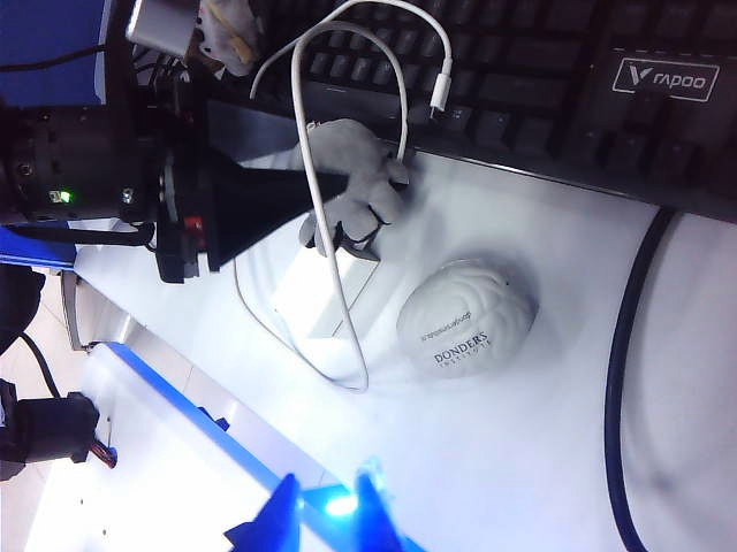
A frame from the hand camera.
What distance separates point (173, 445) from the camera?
47.0 centimeters
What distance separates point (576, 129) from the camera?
25.3 centimeters
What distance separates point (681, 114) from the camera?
23.3 centimeters
